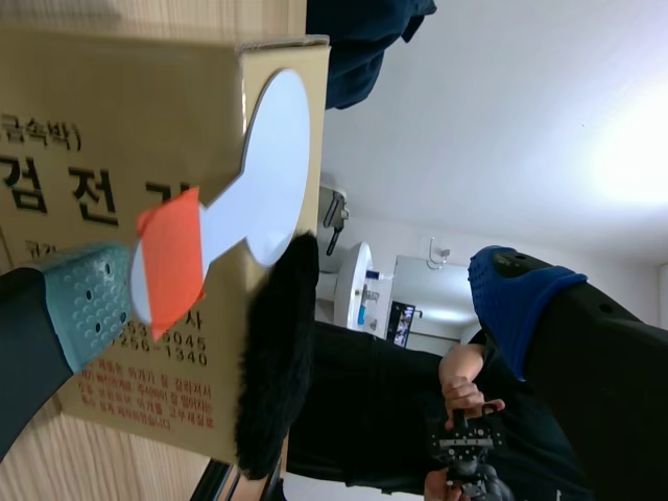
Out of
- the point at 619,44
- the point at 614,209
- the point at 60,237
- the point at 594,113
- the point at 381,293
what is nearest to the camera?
the point at 60,237

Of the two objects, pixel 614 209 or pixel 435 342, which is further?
pixel 435 342

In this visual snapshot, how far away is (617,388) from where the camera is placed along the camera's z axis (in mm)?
68

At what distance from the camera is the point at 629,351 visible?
0.067m

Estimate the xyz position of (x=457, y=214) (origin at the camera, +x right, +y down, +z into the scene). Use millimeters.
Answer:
(650, -187, 2266)

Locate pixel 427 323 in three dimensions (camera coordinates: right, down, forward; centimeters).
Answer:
(55.9, 48.3, 263.0)

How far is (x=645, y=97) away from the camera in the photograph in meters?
1.210

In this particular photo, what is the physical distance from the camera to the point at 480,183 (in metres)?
1.914

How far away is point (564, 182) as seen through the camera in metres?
1.724

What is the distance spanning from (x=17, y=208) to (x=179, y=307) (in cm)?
9.7

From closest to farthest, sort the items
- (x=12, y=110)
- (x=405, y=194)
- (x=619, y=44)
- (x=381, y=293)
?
(x=12, y=110) < (x=619, y=44) < (x=405, y=194) < (x=381, y=293)

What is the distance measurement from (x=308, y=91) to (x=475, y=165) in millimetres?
1755

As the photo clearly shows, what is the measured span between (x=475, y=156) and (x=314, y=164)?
1663 mm

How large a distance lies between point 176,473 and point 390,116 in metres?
1.489

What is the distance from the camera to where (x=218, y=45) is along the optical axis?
0.108 meters

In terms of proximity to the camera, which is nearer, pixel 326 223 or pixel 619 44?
pixel 619 44

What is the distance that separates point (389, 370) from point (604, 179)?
1.334 metres

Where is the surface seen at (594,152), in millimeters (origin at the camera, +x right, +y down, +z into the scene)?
(946, -355, 1502)

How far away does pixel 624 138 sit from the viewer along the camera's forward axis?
1.390m

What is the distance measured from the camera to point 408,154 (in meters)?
1.844

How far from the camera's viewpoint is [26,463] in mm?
194

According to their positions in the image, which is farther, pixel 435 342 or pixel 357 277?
pixel 435 342

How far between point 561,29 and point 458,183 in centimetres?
92.9
